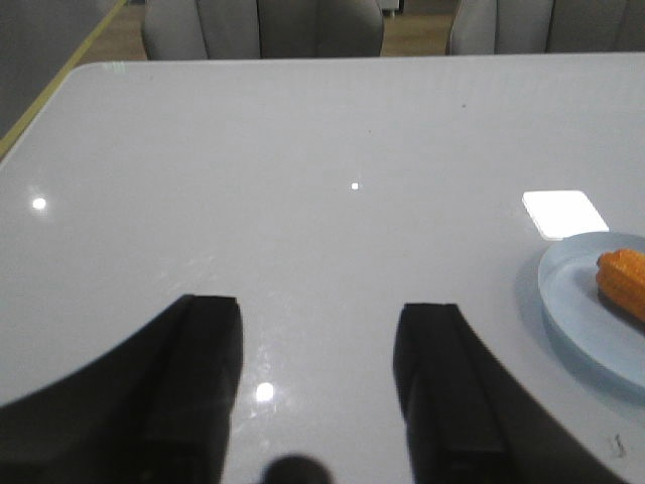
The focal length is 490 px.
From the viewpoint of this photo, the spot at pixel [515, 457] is 7 cm away.
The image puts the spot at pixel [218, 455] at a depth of 8 cm.
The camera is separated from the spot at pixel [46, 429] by 7 cm.
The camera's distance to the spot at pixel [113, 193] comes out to 58 cm.
